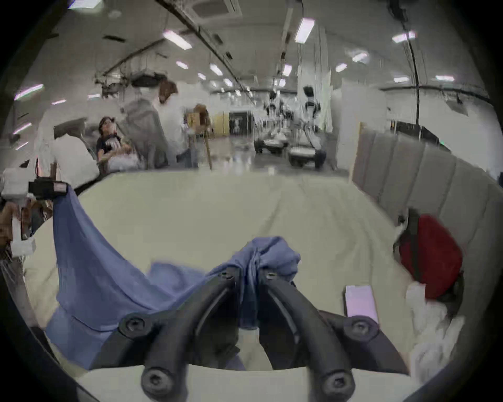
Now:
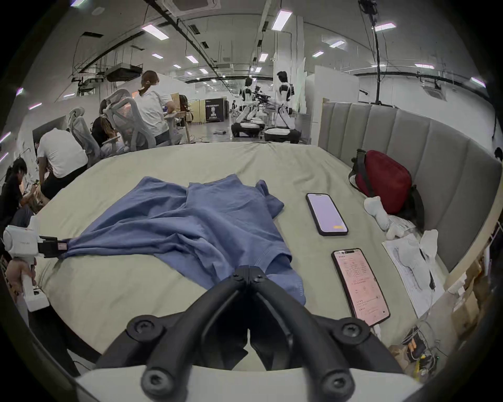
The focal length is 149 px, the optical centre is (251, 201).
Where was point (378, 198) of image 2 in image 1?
[423, 288]
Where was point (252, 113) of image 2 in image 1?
[276, 129]
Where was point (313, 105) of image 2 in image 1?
[340, 123]
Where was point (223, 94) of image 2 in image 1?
[247, 108]
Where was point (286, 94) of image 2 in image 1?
[312, 110]
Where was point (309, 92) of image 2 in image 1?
[335, 108]
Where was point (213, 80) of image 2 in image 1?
[237, 92]
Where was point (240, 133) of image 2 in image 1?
[263, 150]
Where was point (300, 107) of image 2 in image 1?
[326, 125]
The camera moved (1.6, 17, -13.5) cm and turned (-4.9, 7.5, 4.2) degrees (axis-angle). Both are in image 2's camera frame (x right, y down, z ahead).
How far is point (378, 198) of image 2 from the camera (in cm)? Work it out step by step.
In image 1: (423, 288)
Lens distortion: too large to triangulate
Estimated depth ≈ 34.9 cm
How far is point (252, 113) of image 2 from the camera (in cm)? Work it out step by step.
In image 1: (276, 129)
Lens distortion: too large to triangulate
Estimated depth ≈ 335.4 cm
